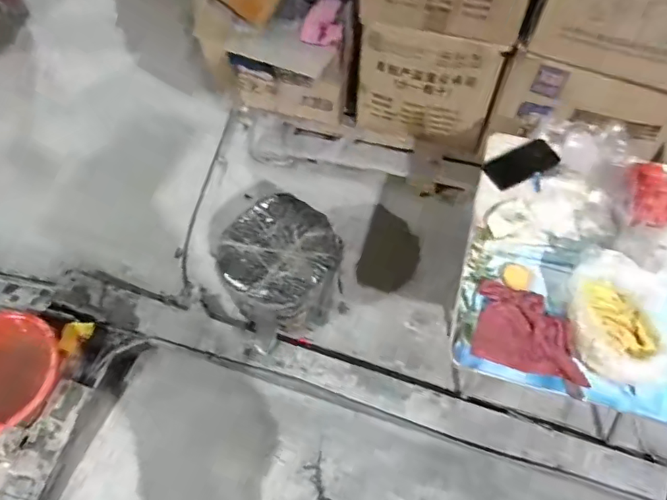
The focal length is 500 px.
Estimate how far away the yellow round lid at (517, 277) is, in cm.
101.3
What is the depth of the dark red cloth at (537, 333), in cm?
94.0
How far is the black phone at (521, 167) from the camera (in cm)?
114.4
